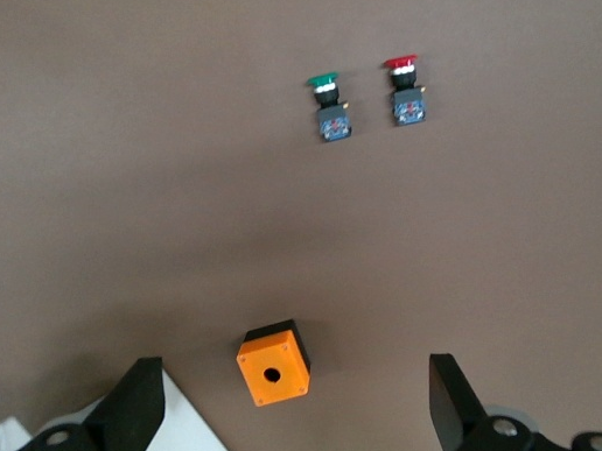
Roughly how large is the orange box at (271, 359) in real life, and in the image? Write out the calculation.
Actual span ≈ 9.6 cm
Endpoints: (263, 328), (283, 399)
Span in pixels = √((283 - 263)² + (399 - 328)²) = 74 px
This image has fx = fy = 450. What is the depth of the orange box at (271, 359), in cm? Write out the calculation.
Depth = focal length · actual span / span in pixels = 450 · 9.6 / 74 = 58.4 cm
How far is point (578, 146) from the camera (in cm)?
55.8
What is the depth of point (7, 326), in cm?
66.4
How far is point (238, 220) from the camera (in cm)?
60.6
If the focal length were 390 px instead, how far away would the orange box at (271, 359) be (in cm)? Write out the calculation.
Depth = focal length · actual span / span in pixels = 390 · 9.6 / 74 = 50.6 cm
